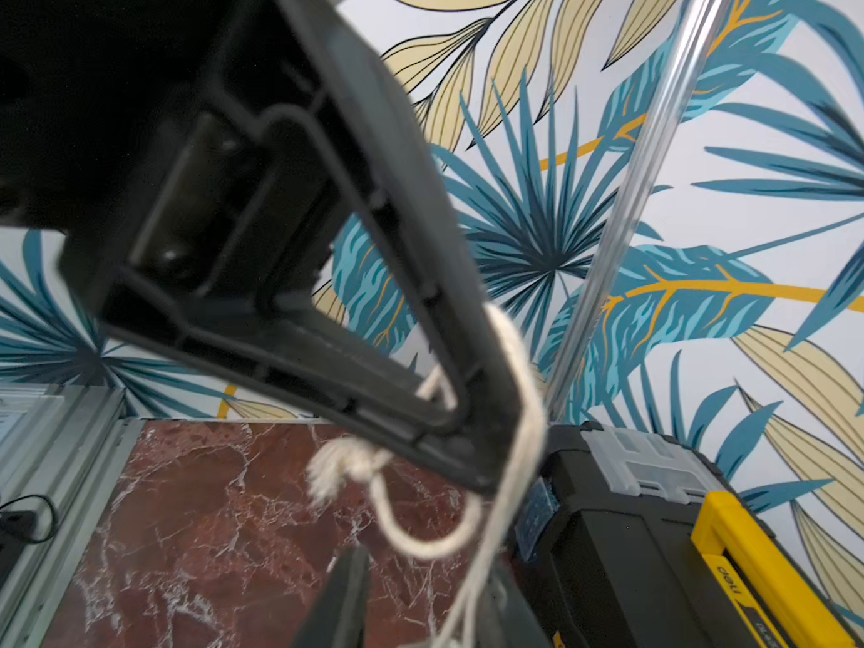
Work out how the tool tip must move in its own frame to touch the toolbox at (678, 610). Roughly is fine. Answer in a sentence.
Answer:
The displacement from the fingertips to the toolbox in the end-effector frame is 181 millimeters to the right, 208 millimeters down and 119 millimeters forward.
